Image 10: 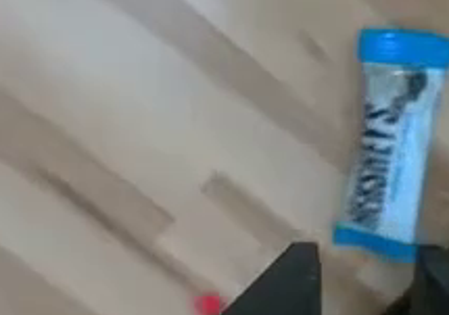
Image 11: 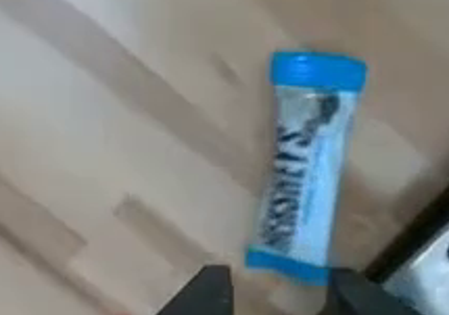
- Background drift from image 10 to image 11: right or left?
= left
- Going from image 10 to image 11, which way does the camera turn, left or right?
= right
